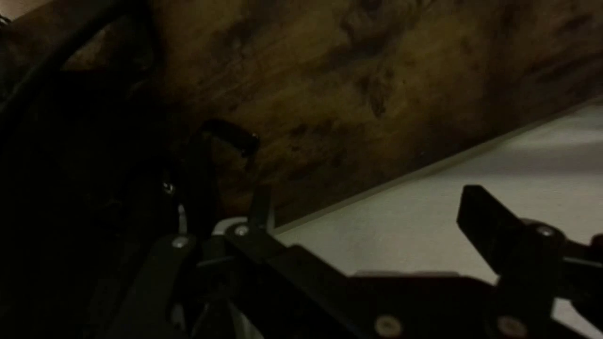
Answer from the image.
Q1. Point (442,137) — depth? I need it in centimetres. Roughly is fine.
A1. 45 centimetres

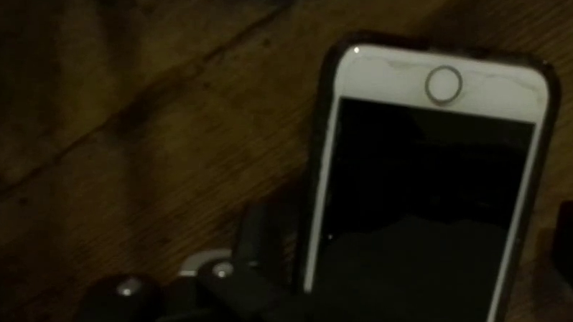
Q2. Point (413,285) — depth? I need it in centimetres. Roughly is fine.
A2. 17 centimetres

